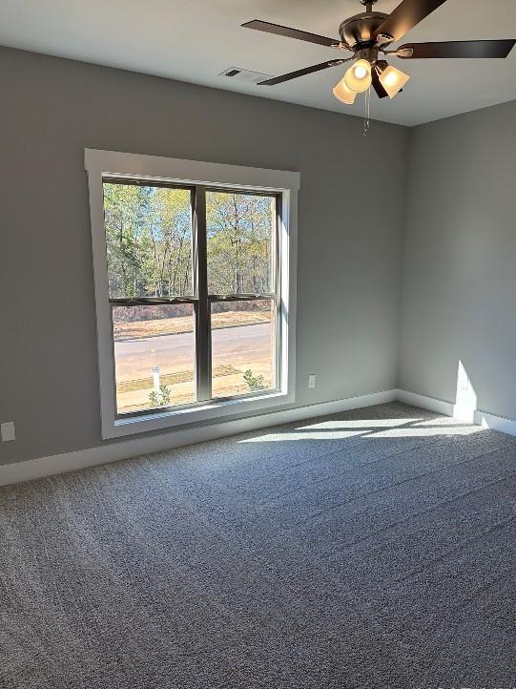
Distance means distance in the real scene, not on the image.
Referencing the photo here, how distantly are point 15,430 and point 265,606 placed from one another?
2.04 m

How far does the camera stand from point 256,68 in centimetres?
323

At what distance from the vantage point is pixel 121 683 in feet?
5.69

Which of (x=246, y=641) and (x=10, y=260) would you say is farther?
(x=10, y=260)

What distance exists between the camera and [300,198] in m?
4.23

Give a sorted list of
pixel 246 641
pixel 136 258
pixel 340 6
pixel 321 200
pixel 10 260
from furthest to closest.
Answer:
pixel 321 200 → pixel 136 258 → pixel 10 260 → pixel 340 6 → pixel 246 641

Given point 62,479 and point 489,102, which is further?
point 489,102

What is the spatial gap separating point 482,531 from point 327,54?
295cm

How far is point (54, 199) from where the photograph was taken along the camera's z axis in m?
3.17

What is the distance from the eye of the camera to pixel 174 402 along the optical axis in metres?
3.94

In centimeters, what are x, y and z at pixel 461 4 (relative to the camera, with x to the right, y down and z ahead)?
(98, -164, 239)

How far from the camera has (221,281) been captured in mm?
4024

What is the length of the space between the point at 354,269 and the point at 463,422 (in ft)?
5.73

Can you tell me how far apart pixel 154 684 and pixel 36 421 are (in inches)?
80.2

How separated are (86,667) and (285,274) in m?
3.19

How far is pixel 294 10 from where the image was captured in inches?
98.6

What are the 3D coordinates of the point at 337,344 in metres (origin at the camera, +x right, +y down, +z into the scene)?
(0.76, 0.00, 4.71)

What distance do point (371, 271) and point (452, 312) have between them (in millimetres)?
856

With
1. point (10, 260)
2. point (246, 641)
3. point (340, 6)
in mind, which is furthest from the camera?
point (10, 260)

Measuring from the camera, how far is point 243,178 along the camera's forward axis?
3869 mm

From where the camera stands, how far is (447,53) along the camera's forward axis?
2.13 metres

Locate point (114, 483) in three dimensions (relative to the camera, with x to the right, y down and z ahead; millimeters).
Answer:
(-957, 929, 3251)

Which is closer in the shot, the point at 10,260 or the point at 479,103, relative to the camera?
the point at 10,260
